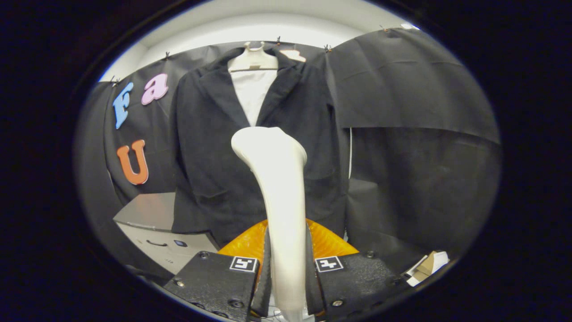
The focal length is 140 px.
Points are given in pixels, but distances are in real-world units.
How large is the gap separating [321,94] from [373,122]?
0.447 m

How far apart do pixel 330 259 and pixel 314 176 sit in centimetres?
28.0

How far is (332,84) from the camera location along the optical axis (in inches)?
33.28

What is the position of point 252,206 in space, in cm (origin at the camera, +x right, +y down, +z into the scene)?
(-8.5, 11.3, 30.3)

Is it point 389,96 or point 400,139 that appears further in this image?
point 400,139

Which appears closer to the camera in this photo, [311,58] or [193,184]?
[193,184]

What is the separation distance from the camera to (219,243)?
11.21 inches

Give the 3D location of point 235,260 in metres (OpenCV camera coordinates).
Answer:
(-0.032, 0.066, 0.060)

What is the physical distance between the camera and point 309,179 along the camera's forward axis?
33.5cm

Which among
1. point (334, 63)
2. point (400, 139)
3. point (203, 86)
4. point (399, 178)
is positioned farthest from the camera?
point (334, 63)

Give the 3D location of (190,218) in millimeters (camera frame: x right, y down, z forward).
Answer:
(-262, 166, 284)

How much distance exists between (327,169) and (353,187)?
759 millimetres

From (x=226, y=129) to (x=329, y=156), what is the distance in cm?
25.4

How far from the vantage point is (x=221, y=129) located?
263mm

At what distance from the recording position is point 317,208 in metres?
0.357

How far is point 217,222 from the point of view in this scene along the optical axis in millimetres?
273

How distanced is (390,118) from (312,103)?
45.7cm

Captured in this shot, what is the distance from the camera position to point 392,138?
0.600m

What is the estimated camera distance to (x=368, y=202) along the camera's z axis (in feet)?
2.910

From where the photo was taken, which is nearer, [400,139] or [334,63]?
[400,139]

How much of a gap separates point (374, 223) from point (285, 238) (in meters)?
1.061

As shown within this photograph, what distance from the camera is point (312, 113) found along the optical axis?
33.5 centimetres

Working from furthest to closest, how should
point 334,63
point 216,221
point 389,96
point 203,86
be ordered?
point 334,63, point 389,96, point 216,221, point 203,86
